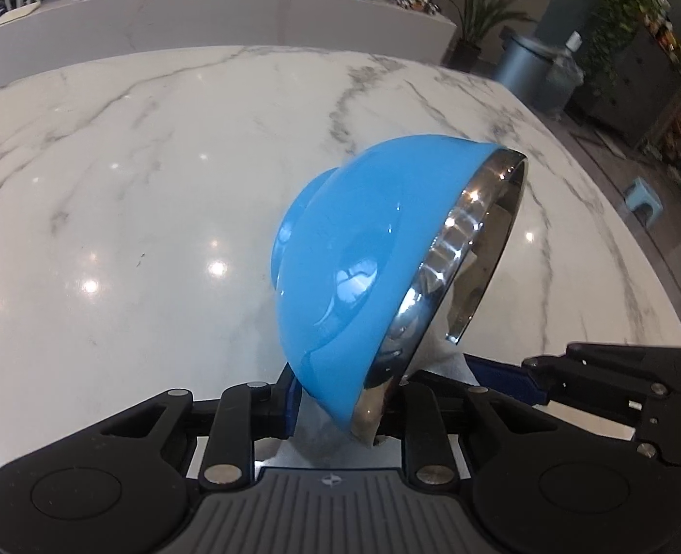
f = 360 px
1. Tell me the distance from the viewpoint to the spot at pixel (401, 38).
125.9cm or so.
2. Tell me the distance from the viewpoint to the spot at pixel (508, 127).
43.0cm or so.
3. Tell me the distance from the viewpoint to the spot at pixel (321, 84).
35.0cm or so.
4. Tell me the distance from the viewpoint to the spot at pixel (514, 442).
6.4cm or so.
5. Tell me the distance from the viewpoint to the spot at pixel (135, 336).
16.1cm or so.
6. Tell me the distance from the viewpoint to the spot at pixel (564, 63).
145.2cm or so.
